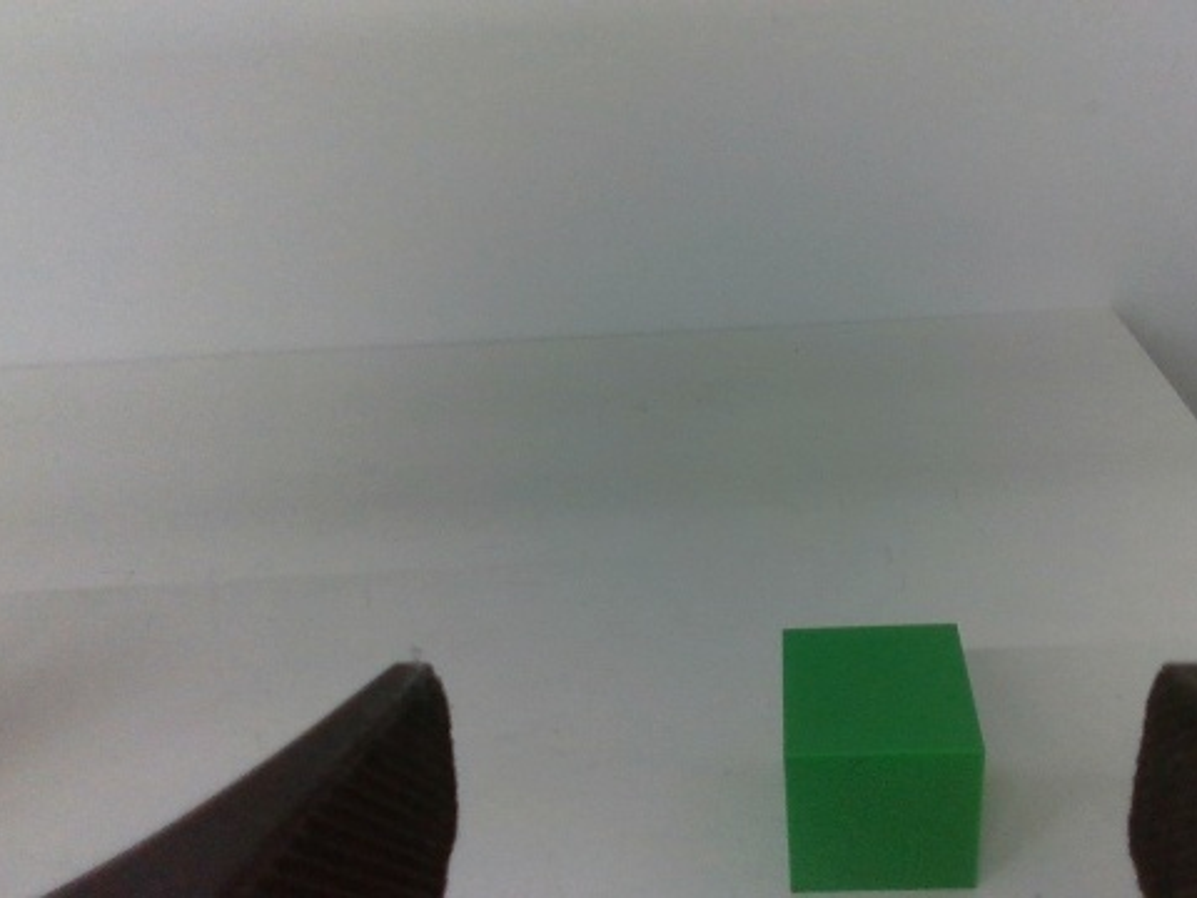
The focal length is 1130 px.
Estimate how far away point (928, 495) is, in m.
0.49
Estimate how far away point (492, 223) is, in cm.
62.1
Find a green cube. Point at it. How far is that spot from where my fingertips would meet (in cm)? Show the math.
Where the fingertips would meet: at (796, 747), depth ≈ 11.9 cm
Green cube: at (879, 709), depth ≈ 29.9 cm
Ahead = object depth - fingertip depth = 29.9 - 11.9 = 18.0 cm
Right of the fingertips ≈ 3.2 cm
Down from the fingertips ≈ 3.8 cm
Distance = √(ahead² + right² + down²) = √(18.0² + 3.2² + 3.8²) = 18.7 cm
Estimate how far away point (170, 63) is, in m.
0.57
